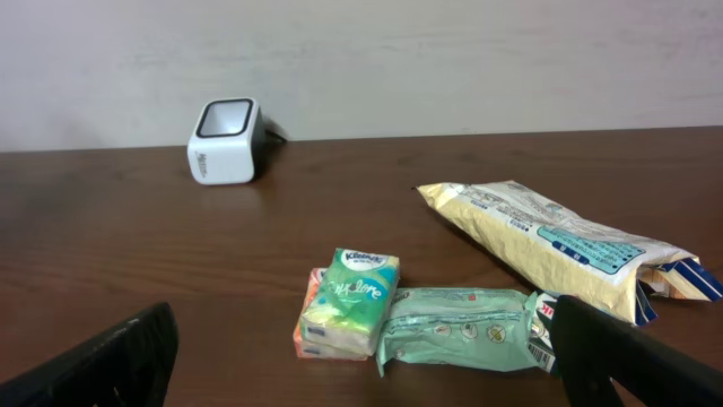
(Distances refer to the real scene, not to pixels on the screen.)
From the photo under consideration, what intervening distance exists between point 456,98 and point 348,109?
0.172m

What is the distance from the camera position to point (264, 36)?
1.782ft

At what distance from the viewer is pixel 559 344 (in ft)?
0.291

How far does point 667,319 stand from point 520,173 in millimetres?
242

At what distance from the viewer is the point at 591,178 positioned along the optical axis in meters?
0.459

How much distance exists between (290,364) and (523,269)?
193mm

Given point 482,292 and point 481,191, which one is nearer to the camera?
point 482,292

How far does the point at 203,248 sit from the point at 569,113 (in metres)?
0.566

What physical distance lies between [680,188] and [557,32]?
0.261 m

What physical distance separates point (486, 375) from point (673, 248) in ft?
0.521

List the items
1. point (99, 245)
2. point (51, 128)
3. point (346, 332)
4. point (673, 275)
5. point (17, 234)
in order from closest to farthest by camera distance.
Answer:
point (346, 332), point (673, 275), point (99, 245), point (17, 234), point (51, 128)

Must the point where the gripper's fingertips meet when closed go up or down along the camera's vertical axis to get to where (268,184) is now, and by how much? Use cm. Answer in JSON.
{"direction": "up", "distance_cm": 5.9}

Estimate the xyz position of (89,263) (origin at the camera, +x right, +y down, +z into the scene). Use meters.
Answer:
(-0.290, 0.067, 0.392)

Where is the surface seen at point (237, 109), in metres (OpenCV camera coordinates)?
(-0.174, -0.134, 0.528)

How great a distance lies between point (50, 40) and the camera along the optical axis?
1.858 feet

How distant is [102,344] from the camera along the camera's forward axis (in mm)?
70

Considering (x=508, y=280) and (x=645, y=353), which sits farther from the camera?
(x=508, y=280)

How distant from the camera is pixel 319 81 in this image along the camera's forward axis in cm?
57.4

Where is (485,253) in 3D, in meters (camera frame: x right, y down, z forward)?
(0.123, 0.050, 0.354)

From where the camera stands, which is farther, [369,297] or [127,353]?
[369,297]

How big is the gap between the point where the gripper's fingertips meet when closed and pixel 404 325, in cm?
17.2

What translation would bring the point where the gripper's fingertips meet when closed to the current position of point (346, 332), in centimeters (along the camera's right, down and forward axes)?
(-0.8, 5.0, 14.4)

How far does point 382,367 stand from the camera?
249 mm

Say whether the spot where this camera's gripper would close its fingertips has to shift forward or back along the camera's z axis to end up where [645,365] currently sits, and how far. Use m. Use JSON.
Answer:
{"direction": "back", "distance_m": 0.032}

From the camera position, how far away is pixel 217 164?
49.4cm

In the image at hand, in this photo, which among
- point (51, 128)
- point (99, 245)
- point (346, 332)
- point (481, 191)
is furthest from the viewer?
point (51, 128)

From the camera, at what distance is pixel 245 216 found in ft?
1.456
